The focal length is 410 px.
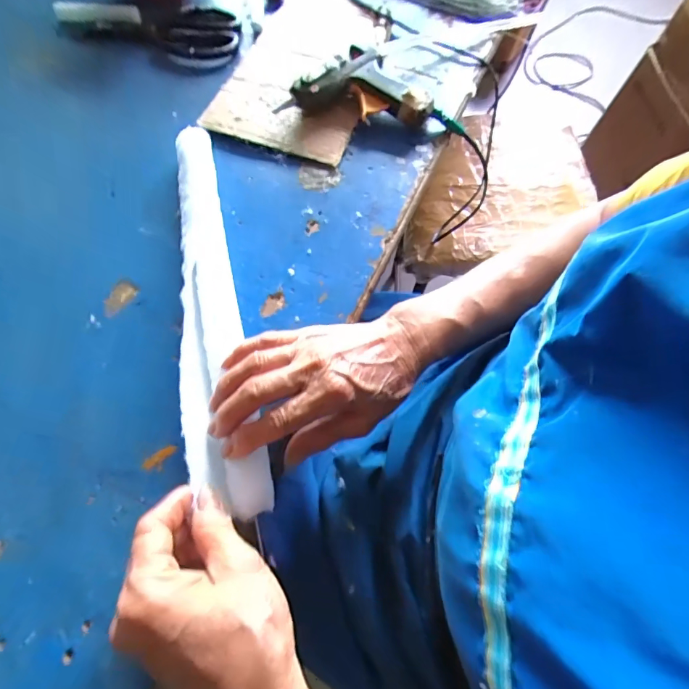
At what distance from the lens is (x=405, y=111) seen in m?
0.406

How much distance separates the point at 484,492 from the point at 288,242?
262 mm

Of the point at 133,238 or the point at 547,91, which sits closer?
the point at 133,238

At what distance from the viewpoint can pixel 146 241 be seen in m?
0.350

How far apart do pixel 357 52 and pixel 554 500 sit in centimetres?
46.0

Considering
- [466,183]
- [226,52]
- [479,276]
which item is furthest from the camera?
[466,183]

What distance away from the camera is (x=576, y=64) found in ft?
5.110

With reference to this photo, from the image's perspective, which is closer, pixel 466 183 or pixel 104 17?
pixel 104 17

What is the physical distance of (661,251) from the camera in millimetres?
144

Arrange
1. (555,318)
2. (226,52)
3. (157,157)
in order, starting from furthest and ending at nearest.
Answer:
(226,52), (157,157), (555,318)

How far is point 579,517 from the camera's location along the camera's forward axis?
0.472ft

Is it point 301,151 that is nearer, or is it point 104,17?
point 301,151

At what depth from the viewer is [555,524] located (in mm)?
148

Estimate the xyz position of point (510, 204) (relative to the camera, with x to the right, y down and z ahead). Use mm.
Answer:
(268, -227, 660)

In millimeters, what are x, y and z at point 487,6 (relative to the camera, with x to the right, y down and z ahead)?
(179, -425, 514)

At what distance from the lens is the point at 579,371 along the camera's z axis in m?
0.186

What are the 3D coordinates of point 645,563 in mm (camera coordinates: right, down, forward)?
(90, 66, 123)

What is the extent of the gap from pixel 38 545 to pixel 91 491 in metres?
0.039

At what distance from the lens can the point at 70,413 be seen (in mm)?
283

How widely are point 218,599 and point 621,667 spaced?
0.151 metres

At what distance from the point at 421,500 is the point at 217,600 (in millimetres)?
141

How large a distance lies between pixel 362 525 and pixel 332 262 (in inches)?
8.15

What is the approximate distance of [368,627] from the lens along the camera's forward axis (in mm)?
268
